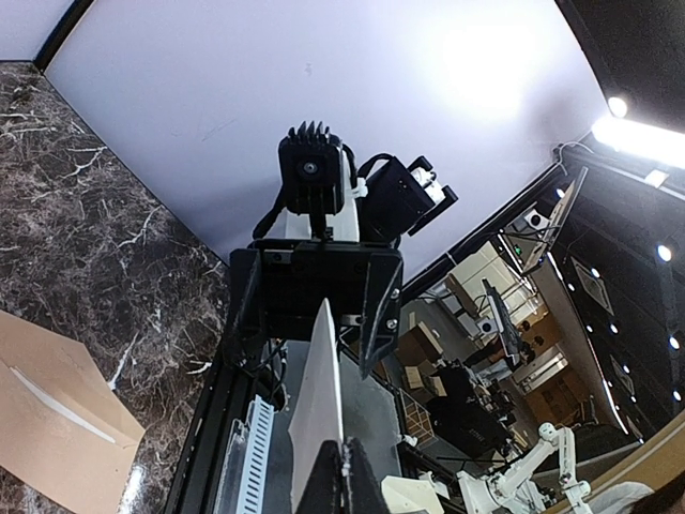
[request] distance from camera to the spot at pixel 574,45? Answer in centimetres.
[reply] 61.1 centimetres
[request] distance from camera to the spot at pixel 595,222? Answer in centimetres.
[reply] 377.9 centimetres
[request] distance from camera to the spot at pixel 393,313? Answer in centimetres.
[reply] 23.1 centimetres
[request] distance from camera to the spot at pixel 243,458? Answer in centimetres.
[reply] 42.9 centimetres
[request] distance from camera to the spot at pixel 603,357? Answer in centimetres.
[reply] 464.0 centimetres
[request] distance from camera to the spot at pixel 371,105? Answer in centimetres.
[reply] 68.7 centimetres
